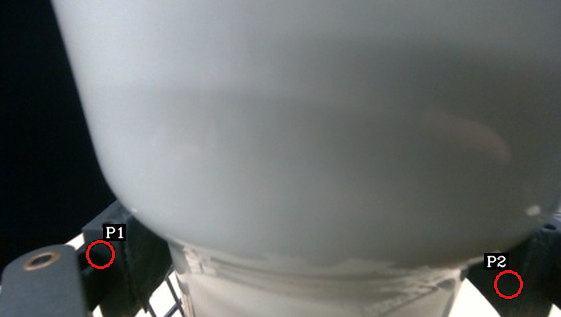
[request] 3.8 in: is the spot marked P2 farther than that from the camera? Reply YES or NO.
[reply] NO
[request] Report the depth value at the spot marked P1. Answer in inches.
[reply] 2.8 in
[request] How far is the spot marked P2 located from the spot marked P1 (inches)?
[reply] 4.0 in
